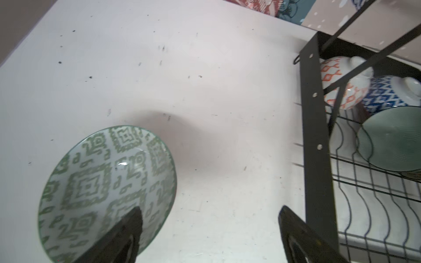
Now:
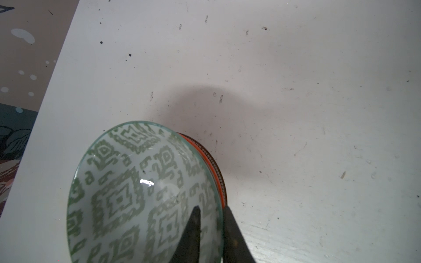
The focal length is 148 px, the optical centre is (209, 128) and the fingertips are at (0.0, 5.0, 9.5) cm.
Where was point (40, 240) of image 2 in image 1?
out of view
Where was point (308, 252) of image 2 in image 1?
[226, 222]
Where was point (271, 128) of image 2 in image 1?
[204, 140]
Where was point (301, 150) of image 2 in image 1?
[222, 154]
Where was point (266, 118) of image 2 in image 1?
[200, 133]
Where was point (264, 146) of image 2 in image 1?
[199, 151]
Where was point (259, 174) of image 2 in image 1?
[195, 171]
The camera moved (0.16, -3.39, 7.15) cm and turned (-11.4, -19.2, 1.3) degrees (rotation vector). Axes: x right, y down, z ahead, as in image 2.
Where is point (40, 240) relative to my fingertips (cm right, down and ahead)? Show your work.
In image 1: out of view, so can't triangulate
Depth ≈ 20.0 cm
Right of the camera ≈ -23.0 cm
Down from the camera ≈ 14.3 cm
Offset = (right, down, depth) − fingertips = (-23.0, 14.3, 20.0) − (0.0, 5.0, 9.5) = (-23.0, 9.3, 10.5) cm
Between the fingers? no
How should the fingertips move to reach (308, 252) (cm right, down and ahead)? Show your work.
In image 1: (226, 222)
Lens distortion: small
Corrected for the turn = (226, 222) rotated by (11.4, 19.2, -1.3) degrees = (278, 191)
Shift in y = 191 − 252 = -61 px
Pixels from centre = 191 − 128 = 63 px
Depth = (focal length × move down − pixels from centre × move ahead) / shift = (148 × (-3.39) − 63 × 7.15) / (-61) = (-501.72 − 450.45) / (-61) = -952.17 / (-61) = 15.6 cm
Right of the camera ≈ 10.5 cm
Down from the camera ≈ 12.3 cm
Offset = (right, down, depth) − fingertips = (10.5, 12.3, 15.6) − (0.0, 5.0, 9.5) = (10.5, 7.3, 6.1) cm
Between the fingers? no
